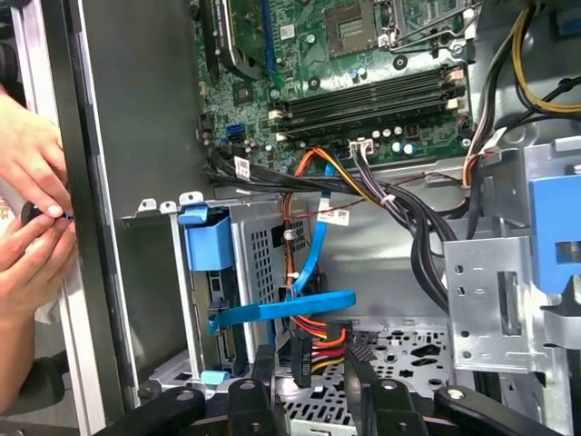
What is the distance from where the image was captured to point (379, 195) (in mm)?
255

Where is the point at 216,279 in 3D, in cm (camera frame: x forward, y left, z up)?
(21.8, 4.3, -3.5)

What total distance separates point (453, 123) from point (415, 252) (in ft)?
0.427

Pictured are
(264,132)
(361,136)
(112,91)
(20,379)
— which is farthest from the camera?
(20,379)

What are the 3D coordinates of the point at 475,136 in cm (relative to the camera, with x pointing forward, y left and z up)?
(27.1, -14.1, 6.5)

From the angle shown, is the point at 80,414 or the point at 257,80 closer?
the point at 257,80

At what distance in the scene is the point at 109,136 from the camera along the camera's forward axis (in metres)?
0.234

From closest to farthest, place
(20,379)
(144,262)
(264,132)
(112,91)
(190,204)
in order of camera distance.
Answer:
(190,204)
(112,91)
(144,262)
(264,132)
(20,379)

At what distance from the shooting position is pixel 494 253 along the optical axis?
0.509ft

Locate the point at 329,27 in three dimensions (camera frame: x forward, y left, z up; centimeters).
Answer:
(31.2, -3.6, 16.9)

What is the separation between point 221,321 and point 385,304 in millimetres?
208

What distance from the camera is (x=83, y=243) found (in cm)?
22.8

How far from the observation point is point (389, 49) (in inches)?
11.61

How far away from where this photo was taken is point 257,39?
0.307 m

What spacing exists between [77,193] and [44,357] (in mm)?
555

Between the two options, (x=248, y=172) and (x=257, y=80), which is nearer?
(x=248, y=172)

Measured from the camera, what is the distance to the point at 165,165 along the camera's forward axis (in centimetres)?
30.1

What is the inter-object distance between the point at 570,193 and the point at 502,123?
0.548 feet

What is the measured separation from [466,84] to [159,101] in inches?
9.74

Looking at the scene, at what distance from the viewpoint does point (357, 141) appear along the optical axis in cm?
29.3

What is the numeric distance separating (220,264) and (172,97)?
188mm

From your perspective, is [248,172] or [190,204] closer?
[190,204]

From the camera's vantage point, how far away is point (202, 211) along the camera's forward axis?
21.3cm
